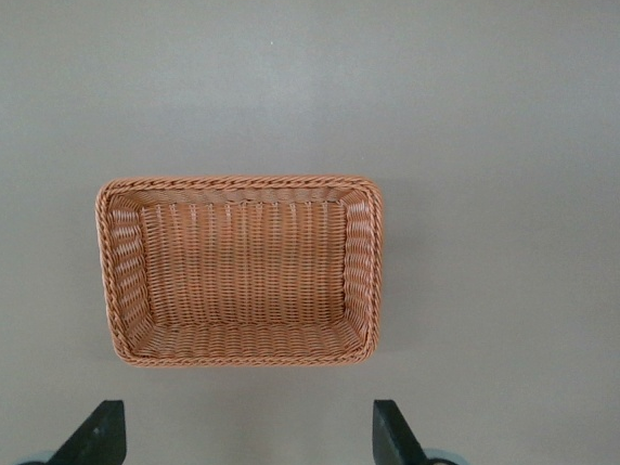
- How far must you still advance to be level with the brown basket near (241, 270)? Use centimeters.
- 41.6 cm in the pointing direction.
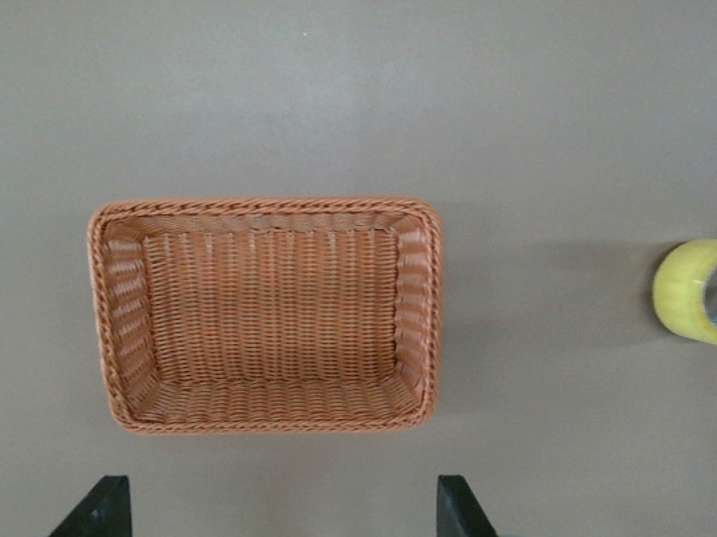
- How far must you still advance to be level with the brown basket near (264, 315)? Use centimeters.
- 41.6 cm in the pointing direction.
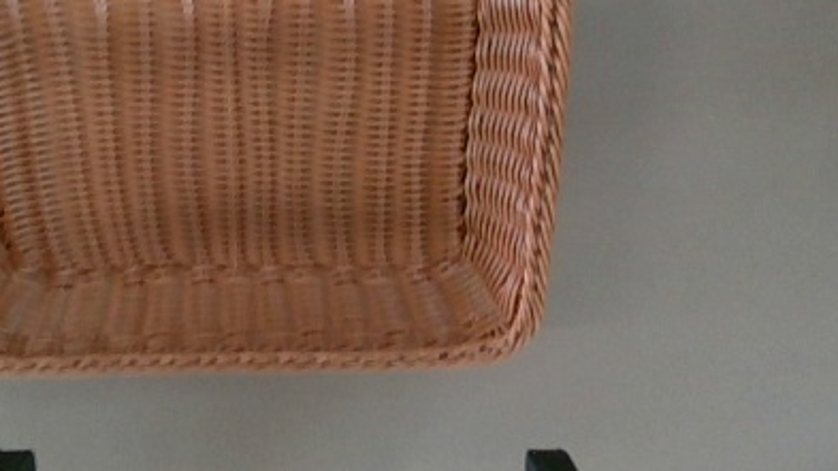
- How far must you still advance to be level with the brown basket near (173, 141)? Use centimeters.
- 31.0 cm in the pointing direction.
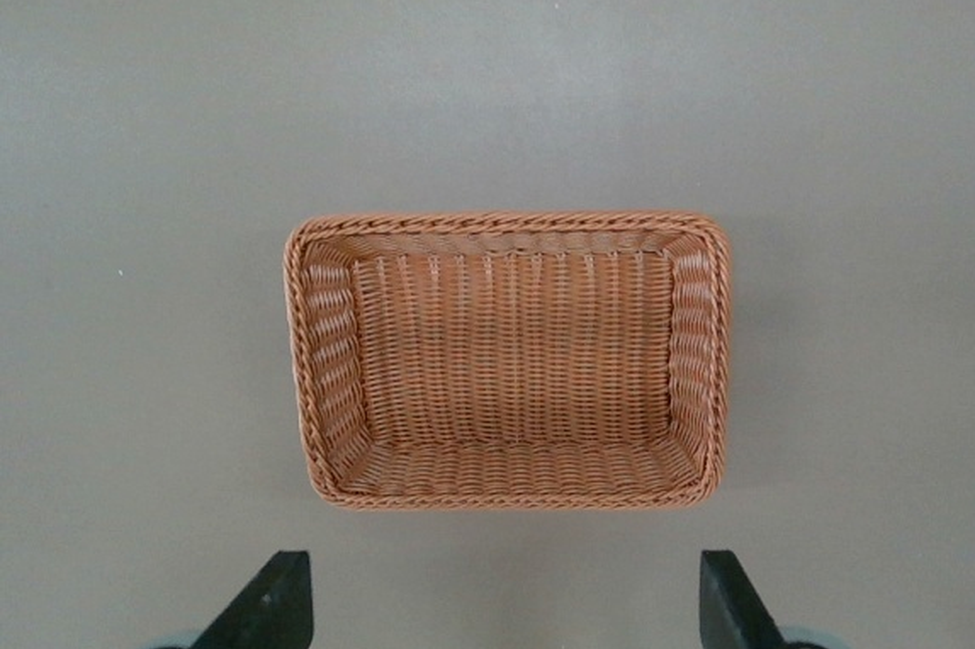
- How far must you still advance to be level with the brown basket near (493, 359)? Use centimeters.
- 41.6 cm in the pointing direction.
